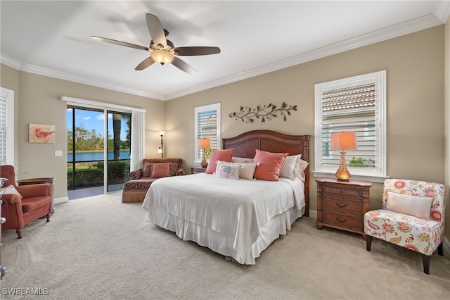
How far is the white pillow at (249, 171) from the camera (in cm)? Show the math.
Edge pixels: (239, 177), (257, 164)
Real span ≈ 38.1 cm
Span in pixels = √((257 - 239)² + (177 - 164)²) = 22 px
Focal length ≈ 200 px
Depth = focal length × real span / span in pixels = 200 × 38.1 / 22 = 346.4 cm
